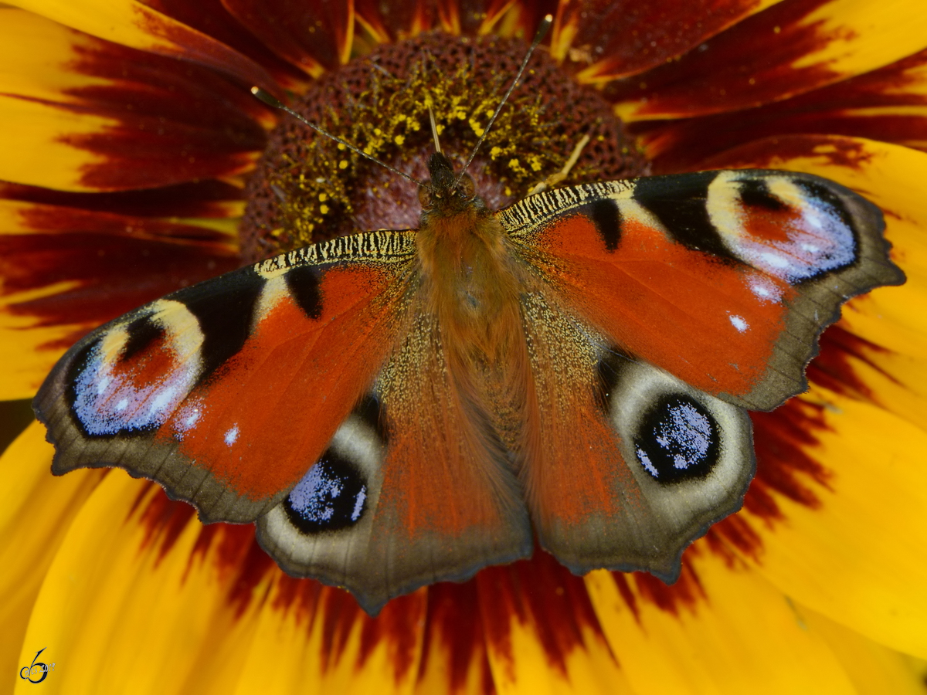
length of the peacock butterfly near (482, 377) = 0.054 metres
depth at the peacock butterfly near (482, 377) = 0.088 metres
